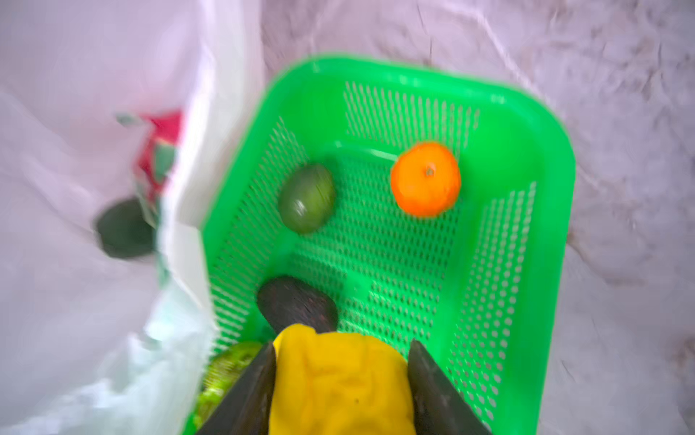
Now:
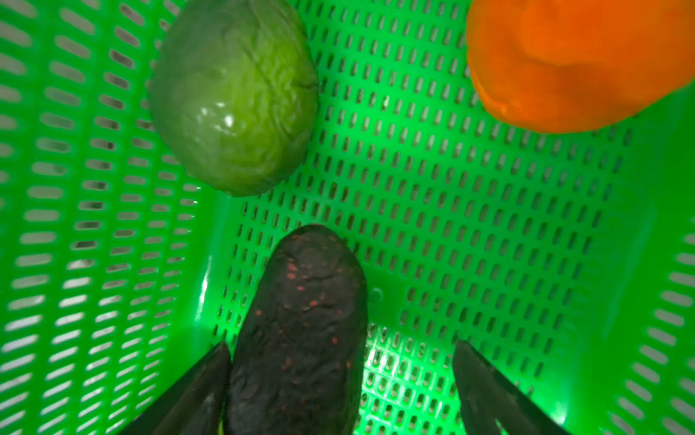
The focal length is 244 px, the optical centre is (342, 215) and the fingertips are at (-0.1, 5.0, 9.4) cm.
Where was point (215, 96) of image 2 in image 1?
[305, 198]
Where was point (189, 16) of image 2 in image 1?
[299, 174]
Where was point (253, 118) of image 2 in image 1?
[316, 206]
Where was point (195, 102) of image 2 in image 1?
[298, 199]
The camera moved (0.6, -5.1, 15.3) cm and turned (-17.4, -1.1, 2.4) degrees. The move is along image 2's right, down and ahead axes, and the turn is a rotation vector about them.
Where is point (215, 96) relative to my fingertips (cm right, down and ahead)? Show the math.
Same point in image 1: (305, 198)
Lens distortion: small
Corrected for the turn = (305, 198) rotated by (17.4, 1.1, -2.4) degrees = (305, 121)
Shift in x = 305 - 215 = 90 px
Pixels from centre = 305 - 342 = -37 px
Depth = (focal length × move right - pixels from centre × move ahead) / shift = (244 × 0.6 - (-37) × 15.3) / 90 = (146.4 - (-566.1)) / 90 = 712.5 / 90 = 7.9 cm
Right of the camera ≈ -4.1 cm
Down from the camera ≈ -3.6 cm
Offset = (right, down, depth) - fingertips = (-4.1, -3.6, 7.9) - (-0.1, 5.0, 9.4) = (-4.0, -8.6, -1.5) cm
Between the fingers? no
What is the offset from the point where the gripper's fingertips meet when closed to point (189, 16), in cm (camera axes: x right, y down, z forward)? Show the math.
Same point in image 1: (299, 174)
Lens distortion: small
Corrected for the turn = (299, 174) rotated by (17.4, 1.1, -2.4) degrees = (296, 93)
Shift in x = 296 - 189 = 107 px
Pixels from centre = 296 - 342 = -46 px
Depth = (focal length × move right - pixels from centre × move ahead) / shift = (244 × 0.6 - (-46) × 15.3) / 107 = (146.4 - (-703.8)) / 107 = 850.2 / 107 = 7.9 cm
Right of the camera ≈ -5.0 cm
Down from the camera ≈ -6.1 cm
Offset = (right, down, depth) - fingertips = (-5.0, -6.1, 7.9) - (-0.1, 5.0, 9.4) = (-4.9, -11.1, -1.5) cm
Between the fingers? no
